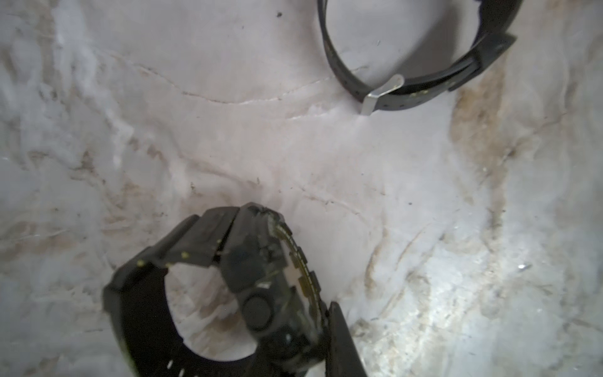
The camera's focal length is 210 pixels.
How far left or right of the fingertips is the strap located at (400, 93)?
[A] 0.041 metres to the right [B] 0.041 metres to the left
A
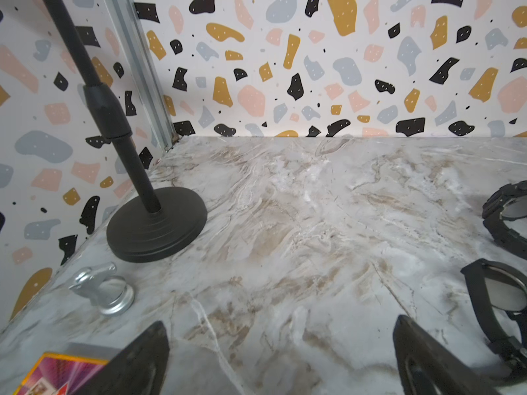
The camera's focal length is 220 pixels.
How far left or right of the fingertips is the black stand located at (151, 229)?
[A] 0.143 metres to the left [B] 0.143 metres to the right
A
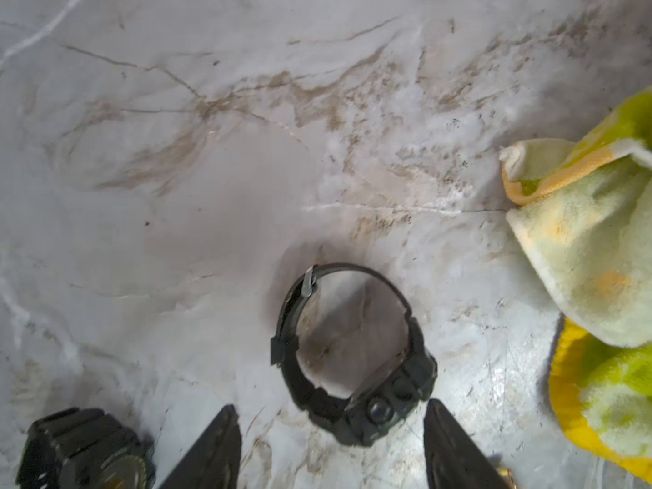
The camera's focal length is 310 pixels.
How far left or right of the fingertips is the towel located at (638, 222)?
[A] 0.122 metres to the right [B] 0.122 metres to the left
A
